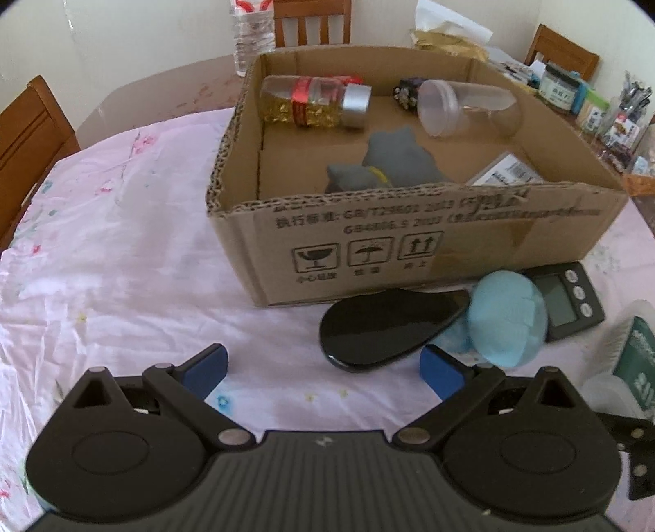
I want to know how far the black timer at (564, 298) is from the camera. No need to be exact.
about 16 centimetres
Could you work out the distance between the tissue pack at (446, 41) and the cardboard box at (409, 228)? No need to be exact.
about 45 centimetres
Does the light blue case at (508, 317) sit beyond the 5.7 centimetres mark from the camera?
yes
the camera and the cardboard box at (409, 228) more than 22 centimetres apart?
no
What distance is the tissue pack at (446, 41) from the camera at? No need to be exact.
about 35 centimetres
